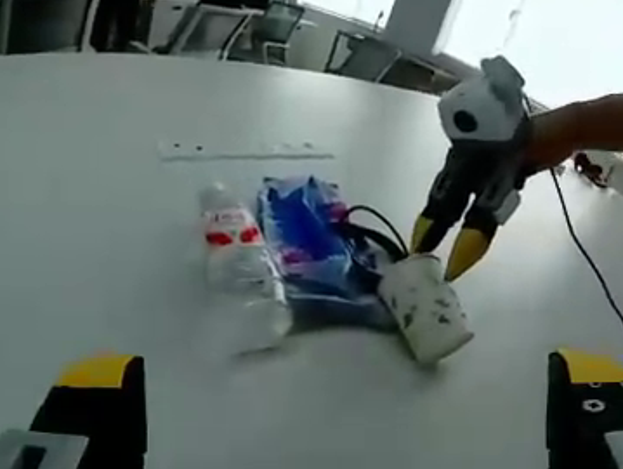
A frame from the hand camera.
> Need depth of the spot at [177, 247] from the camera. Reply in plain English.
The spot at [177, 247] appears at a camera distance of 34.3 centimetres.
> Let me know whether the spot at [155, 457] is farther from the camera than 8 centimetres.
yes
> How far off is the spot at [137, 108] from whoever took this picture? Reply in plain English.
The camera sees the spot at [137, 108] at a depth of 56.5 centimetres.
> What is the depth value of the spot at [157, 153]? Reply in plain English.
The depth at the spot at [157, 153] is 46.9 centimetres.
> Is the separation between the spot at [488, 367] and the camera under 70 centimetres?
yes
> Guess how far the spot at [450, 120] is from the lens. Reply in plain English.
The camera is separated from the spot at [450, 120] by 30.9 centimetres.
